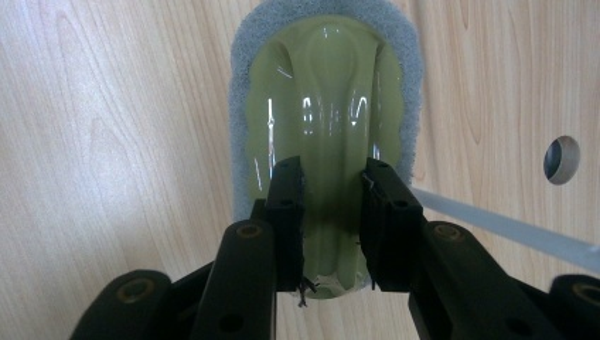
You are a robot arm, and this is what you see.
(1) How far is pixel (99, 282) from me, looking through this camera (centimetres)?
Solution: 20 centimetres
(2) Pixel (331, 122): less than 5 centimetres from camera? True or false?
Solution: False
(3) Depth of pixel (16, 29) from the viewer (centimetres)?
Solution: 17 centimetres
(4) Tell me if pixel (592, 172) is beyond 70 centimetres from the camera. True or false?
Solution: False
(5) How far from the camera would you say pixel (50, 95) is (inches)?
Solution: 7 inches
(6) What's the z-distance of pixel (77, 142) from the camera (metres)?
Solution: 0.18 metres
